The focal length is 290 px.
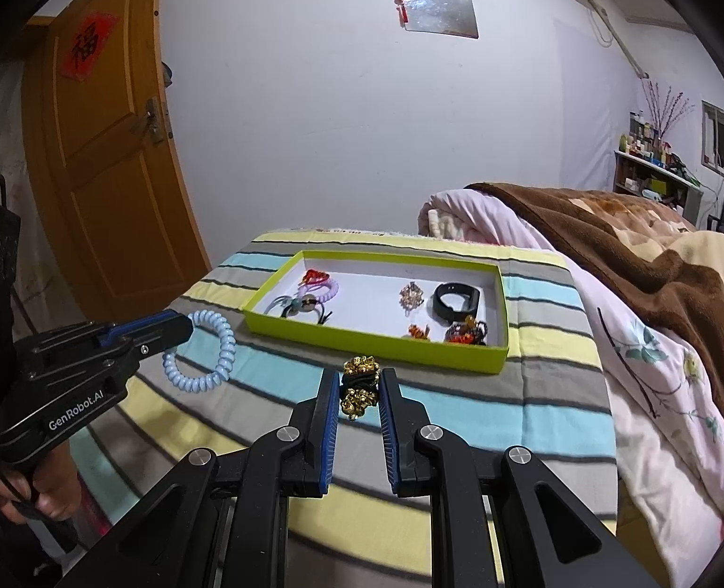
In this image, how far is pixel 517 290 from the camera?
0.33 m

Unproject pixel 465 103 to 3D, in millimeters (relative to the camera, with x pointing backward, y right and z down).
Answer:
(-1134, 508, -938)

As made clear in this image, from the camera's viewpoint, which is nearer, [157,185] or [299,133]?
[157,185]

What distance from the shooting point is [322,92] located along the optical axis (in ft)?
3.42

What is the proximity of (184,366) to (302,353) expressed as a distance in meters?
0.14

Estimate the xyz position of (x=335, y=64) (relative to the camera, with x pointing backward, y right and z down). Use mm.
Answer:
(-970, -110, -1009)

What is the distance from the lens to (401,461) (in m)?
0.06

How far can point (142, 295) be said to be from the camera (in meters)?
1.09

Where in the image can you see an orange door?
(109,177)

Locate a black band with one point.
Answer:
(457,302)

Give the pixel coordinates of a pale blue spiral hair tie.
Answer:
(208, 349)

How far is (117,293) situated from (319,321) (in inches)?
55.21

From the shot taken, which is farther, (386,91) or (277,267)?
(386,91)

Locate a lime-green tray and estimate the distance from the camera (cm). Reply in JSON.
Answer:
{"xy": [358, 339], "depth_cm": 26.6}

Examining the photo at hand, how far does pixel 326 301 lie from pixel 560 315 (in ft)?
0.95

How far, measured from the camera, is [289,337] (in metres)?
0.30

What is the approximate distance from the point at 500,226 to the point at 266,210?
109.4 centimetres

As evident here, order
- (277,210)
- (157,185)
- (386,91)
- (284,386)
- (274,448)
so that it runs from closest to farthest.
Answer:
(274,448) → (284,386) → (157,185) → (386,91) → (277,210)

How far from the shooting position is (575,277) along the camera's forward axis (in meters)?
0.40

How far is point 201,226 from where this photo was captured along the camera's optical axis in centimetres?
128.4

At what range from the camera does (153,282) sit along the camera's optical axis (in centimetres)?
106.1
